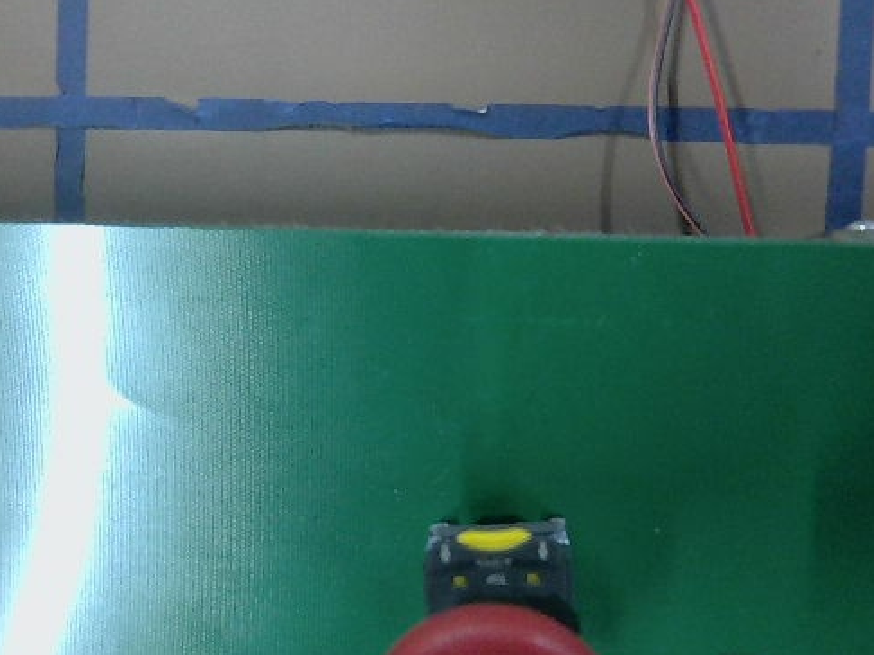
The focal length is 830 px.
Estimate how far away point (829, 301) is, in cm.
17.6
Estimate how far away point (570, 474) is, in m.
0.185
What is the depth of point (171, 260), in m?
0.189
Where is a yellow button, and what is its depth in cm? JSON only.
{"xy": [500, 538], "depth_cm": 17.7}
